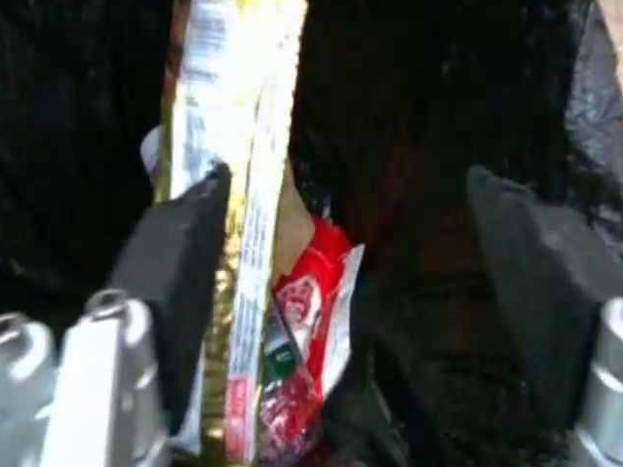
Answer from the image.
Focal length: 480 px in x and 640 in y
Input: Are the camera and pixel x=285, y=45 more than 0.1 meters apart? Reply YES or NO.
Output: YES
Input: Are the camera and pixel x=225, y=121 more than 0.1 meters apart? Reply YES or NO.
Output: YES
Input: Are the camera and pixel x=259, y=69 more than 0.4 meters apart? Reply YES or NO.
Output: NO
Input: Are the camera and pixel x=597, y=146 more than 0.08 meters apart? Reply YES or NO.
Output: YES
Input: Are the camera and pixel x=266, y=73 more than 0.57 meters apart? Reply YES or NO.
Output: NO
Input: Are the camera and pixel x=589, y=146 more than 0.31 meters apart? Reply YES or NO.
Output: NO
